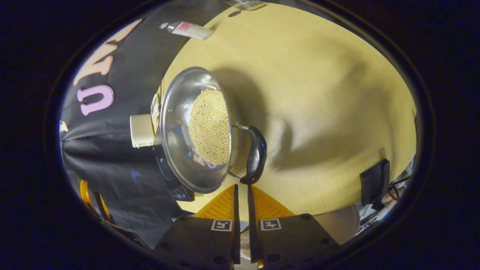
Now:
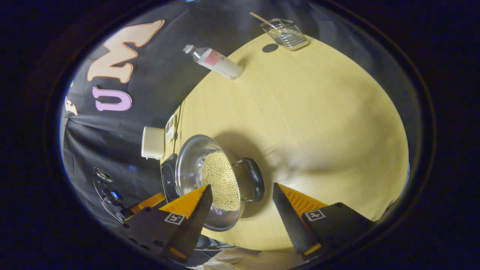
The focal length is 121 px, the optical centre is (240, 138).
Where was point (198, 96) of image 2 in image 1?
[176, 67]
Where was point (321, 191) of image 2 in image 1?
[321, 87]
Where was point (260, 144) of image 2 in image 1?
[240, 69]
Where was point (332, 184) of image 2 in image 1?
[328, 78]
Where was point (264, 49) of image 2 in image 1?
[229, 15]
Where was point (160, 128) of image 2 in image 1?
[146, 114]
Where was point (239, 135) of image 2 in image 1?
[219, 72]
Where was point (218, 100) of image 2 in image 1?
[195, 59]
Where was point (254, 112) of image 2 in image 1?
[229, 50]
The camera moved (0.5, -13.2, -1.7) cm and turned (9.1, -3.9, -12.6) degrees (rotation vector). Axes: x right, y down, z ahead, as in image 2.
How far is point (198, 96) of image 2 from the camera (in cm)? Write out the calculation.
In image 1: (176, 67)
Lens distortion: too large to triangulate
Depth ≈ 46.9 cm
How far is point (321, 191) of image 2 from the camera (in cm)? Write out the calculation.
In image 1: (321, 87)
Lens distortion: too large to triangulate
Depth ≈ 14.5 cm
